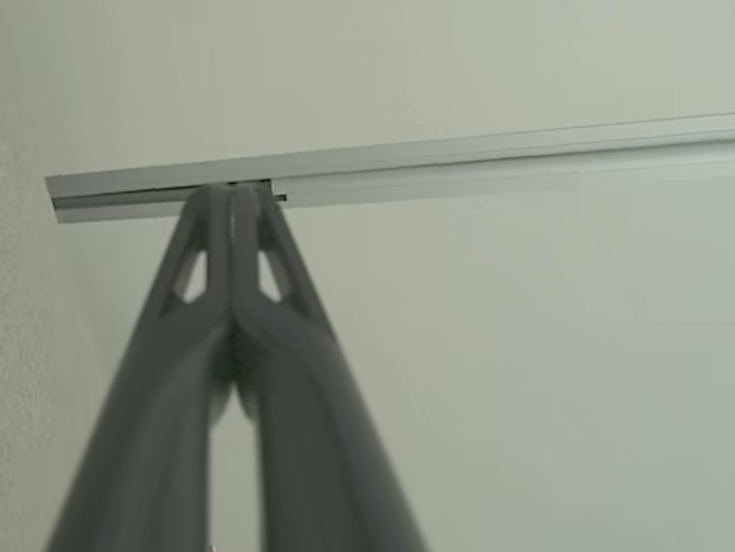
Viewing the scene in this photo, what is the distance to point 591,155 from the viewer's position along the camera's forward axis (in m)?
0.807

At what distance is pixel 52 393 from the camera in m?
0.403

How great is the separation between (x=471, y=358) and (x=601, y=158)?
29.6cm

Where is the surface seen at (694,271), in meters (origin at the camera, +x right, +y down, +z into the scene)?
(0.374, -0.011, 0.910)

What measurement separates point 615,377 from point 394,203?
0.387 metres

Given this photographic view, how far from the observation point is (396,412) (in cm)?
99.3

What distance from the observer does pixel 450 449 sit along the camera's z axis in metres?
1.046

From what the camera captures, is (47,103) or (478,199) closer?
(47,103)

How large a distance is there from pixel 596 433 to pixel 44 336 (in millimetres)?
823

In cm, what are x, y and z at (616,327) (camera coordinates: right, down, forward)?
(29.6, 5.6, 94.8)

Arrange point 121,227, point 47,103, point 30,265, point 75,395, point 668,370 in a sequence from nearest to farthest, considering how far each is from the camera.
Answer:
point 30,265
point 75,395
point 47,103
point 121,227
point 668,370

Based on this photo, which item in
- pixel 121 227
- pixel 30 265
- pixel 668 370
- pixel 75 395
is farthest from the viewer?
pixel 668 370

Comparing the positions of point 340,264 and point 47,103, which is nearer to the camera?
point 47,103

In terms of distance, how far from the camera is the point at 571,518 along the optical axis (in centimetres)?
115.0

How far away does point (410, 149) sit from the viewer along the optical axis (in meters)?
0.774

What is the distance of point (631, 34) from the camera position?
72.4cm

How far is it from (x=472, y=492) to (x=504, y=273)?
369 mm

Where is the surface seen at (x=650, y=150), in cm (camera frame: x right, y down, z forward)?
(29.9, -13.7, 81.1)

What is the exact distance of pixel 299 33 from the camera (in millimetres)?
682

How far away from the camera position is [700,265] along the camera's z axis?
906 millimetres

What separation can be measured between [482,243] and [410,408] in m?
0.259

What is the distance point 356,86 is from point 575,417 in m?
0.553

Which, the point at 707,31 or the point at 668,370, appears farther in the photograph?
the point at 668,370
